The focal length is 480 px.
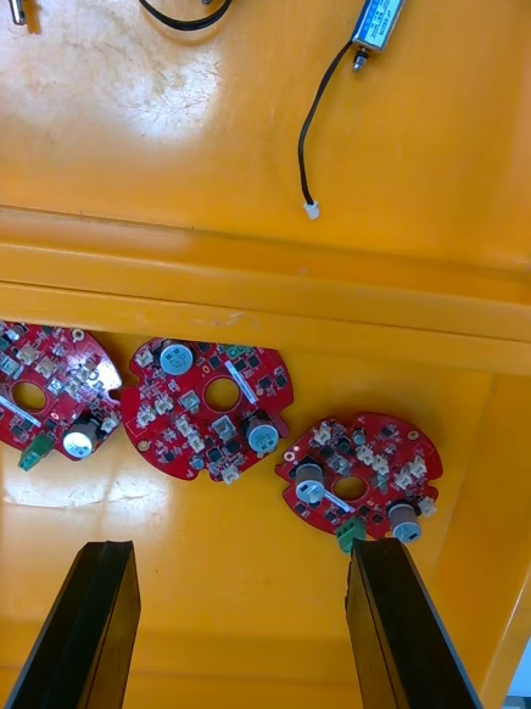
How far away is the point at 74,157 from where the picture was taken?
216 millimetres

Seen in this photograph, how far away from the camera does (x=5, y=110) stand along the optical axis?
8.13 inches

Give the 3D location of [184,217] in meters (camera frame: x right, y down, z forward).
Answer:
(-0.040, -0.067, 0.229)

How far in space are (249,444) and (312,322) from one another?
0.09 metres

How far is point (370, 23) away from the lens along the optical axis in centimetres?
19.3

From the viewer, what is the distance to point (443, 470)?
29.1 cm

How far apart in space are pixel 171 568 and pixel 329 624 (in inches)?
4.60

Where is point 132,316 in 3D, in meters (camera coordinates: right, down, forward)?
(-0.051, -0.015, 0.179)

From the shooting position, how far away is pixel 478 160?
9.07 inches

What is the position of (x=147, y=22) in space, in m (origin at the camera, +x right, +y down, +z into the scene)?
(-0.051, -0.145, 0.198)

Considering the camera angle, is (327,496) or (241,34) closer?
(241,34)

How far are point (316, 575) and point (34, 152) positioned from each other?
0.29 metres

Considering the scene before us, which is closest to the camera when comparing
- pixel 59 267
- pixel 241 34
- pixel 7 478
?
pixel 59 267

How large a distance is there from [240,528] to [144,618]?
9.6cm

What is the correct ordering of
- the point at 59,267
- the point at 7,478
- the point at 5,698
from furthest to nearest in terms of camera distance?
the point at 5,698
the point at 7,478
the point at 59,267

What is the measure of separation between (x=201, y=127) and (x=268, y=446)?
0.526 ft

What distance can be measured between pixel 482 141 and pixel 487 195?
26mm

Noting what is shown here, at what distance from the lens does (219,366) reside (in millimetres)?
251

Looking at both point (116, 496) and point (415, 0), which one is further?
point (116, 496)

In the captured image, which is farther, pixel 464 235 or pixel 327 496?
pixel 327 496

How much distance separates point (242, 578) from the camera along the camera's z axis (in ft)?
1.03

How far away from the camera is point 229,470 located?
10.57 inches

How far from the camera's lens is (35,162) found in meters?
0.21
